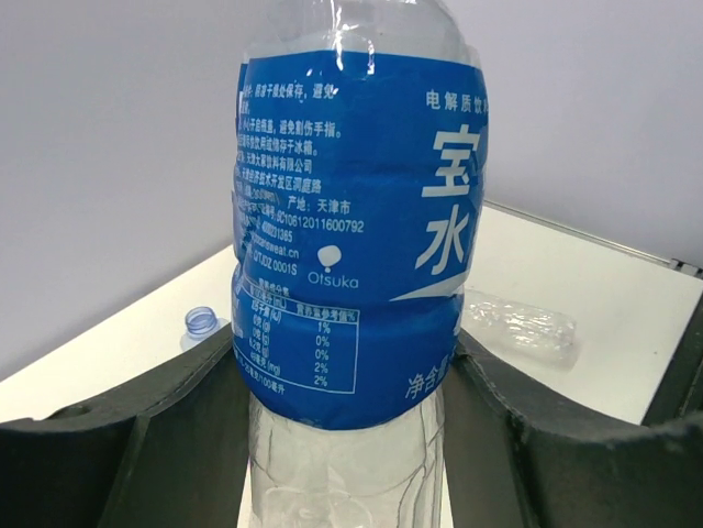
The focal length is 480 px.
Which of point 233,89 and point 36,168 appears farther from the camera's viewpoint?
point 233,89

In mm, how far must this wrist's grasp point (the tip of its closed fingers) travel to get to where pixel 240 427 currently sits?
47

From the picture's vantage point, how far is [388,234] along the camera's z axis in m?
0.081

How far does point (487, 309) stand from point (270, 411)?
634mm

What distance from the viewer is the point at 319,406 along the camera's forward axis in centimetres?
9.1

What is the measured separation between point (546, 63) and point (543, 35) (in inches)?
1.72

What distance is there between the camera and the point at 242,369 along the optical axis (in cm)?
10.3

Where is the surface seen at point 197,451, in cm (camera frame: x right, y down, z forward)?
(-2.9, 3.5, 8.9)

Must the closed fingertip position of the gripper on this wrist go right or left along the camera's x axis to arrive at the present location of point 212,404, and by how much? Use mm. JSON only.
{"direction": "left", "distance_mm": 28}

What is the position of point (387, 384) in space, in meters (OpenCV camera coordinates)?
(0.007, 0.023, 0.090)

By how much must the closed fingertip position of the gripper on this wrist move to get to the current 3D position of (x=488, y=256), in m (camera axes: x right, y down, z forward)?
(0.234, -0.031, 0.654)

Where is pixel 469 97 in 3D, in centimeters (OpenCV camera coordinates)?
(2.1, -2.9, 8.2)

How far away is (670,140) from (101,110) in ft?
2.720

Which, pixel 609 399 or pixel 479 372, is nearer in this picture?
pixel 479 372

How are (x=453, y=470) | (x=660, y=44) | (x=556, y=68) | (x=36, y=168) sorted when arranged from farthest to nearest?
(x=556, y=68), (x=660, y=44), (x=36, y=168), (x=453, y=470)

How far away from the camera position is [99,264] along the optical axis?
2.396ft

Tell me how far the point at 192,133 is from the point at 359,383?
0.757 m

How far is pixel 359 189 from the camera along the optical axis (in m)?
0.078

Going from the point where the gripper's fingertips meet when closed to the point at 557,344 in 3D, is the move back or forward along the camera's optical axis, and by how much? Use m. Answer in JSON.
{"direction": "forward", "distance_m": 0.487}

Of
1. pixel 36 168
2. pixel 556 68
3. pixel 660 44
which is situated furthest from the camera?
pixel 556 68

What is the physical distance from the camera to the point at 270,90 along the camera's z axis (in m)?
0.081

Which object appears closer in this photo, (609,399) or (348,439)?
(348,439)

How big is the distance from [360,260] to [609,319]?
27.53 inches

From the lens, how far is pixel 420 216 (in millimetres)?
82

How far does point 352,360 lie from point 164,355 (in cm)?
66.9

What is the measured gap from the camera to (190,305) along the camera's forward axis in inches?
30.29

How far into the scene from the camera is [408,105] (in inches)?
2.98
